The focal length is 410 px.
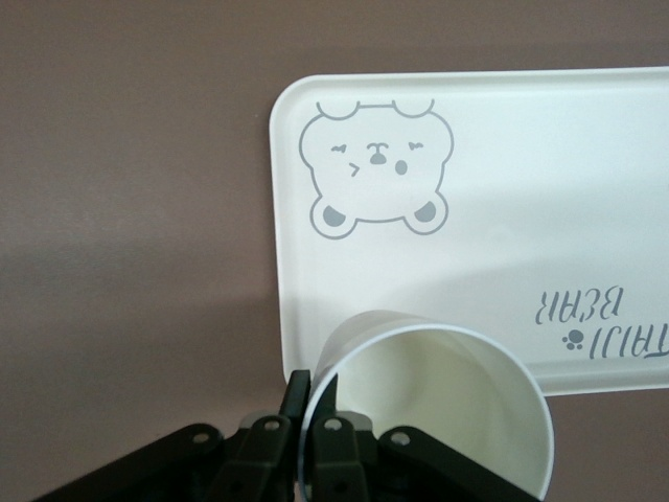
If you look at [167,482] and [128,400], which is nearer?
[167,482]

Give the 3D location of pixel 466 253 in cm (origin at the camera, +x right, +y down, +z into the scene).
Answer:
(8.9, -0.1, 28.0)

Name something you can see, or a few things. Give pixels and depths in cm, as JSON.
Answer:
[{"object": "white cup", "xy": [439, 408], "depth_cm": 19.9}]

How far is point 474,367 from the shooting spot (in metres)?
0.186

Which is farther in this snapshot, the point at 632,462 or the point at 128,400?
the point at 632,462

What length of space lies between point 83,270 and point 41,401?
0.095 meters

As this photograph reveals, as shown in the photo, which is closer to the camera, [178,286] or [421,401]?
[421,401]

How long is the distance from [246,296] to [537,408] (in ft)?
0.619

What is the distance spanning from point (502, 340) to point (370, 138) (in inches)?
6.65

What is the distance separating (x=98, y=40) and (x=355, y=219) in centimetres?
20.0

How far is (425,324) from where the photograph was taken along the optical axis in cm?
15.0

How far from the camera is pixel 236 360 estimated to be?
0.279 m

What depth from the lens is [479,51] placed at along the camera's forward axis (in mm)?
269

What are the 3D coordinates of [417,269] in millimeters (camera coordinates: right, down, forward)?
(55, 9, 278)

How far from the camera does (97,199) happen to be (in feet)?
0.867

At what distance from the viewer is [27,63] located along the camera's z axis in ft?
0.835

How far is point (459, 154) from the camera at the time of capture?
0.273 metres

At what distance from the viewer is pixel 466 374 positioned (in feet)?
0.623
